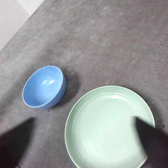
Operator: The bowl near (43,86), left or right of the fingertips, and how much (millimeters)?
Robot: 129 to the left
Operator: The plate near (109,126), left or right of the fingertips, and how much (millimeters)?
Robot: 56 to the right
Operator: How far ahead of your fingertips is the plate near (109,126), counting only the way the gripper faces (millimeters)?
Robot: 192
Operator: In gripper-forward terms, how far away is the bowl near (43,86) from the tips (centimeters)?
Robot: 36.0
